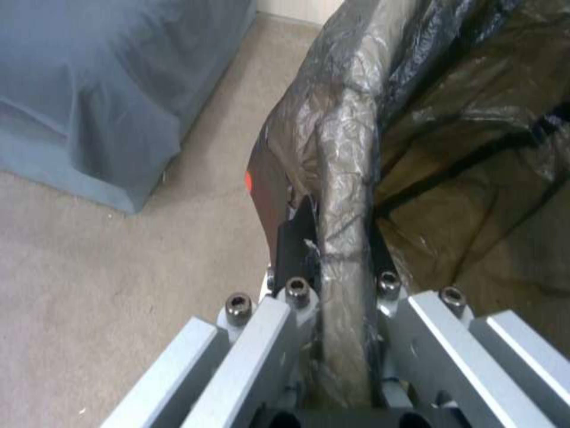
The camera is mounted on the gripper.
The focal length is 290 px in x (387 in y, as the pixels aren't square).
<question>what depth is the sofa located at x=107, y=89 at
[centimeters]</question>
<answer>About 44.1 cm.</answer>
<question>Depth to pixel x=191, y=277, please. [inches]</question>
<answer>About 23.2 in.</answer>
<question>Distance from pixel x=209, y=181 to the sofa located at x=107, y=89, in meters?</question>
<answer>About 0.296 m.</answer>
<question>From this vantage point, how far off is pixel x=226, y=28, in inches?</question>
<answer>About 30.4 in.</answer>
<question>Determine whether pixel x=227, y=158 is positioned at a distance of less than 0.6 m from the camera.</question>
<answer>No.</answer>
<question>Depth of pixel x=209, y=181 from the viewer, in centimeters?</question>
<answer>About 71.1 cm.</answer>
